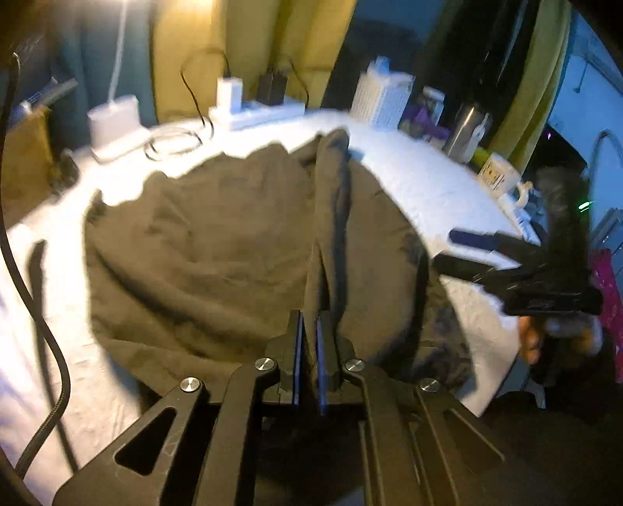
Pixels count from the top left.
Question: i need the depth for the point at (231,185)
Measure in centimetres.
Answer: Approx. 24.0cm.

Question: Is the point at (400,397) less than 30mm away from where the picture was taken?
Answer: No.

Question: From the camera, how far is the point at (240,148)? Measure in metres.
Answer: Approx. 0.314m.

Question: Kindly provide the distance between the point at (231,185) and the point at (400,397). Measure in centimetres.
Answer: Approx. 24.2cm.

